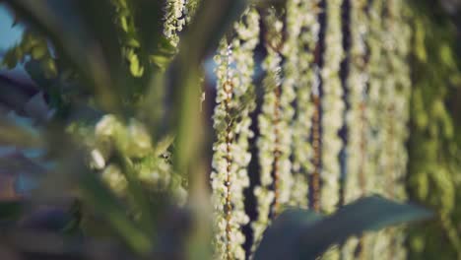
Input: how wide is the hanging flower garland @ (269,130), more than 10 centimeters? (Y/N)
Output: N.
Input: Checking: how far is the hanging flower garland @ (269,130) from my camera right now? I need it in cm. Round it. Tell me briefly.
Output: About 198 centimeters.
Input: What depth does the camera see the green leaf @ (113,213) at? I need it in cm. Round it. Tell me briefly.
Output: Depth: 91 centimeters.
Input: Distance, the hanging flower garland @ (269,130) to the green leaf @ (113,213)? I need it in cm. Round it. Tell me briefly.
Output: I'd say 109 centimeters.
